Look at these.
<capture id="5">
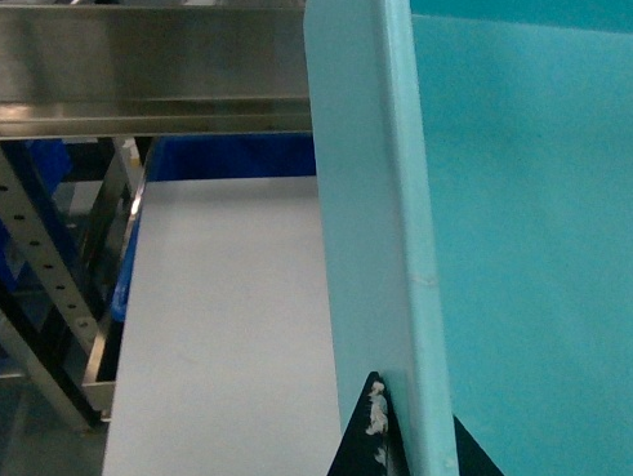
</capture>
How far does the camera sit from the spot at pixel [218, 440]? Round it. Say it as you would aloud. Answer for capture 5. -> Thirty-six centimetres.
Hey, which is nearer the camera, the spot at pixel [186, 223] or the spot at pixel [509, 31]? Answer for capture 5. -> The spot at pixel [509, 31].
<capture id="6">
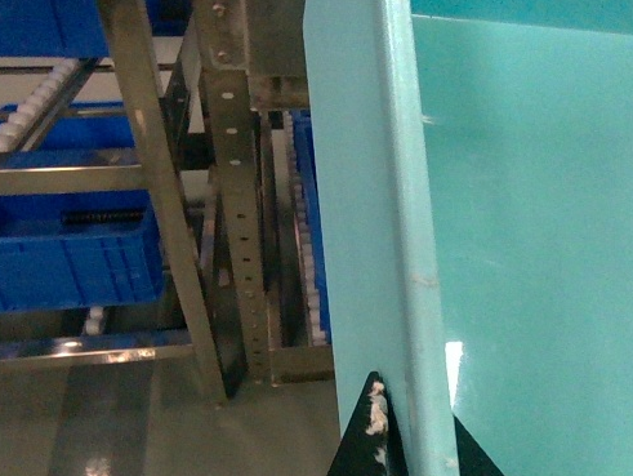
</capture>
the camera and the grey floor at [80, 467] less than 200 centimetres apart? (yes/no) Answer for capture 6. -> Yes.
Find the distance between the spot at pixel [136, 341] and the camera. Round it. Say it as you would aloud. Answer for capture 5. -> Forty-two centimetres.
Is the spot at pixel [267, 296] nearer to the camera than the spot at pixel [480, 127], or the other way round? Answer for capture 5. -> The spot at pixel [480, 127].
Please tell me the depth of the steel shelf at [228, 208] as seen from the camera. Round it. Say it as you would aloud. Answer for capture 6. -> Eighty-one centimetres.
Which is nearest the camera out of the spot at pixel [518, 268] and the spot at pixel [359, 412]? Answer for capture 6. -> The spot at pixel [359, 412].
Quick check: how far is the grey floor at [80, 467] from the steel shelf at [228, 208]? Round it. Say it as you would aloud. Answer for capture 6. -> Fifty-eight centimetres.
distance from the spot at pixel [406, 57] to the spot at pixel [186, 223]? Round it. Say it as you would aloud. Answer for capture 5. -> Forty-eight centimetres.
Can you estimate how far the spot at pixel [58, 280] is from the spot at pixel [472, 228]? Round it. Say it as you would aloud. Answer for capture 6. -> Eighty-eight centimetres.
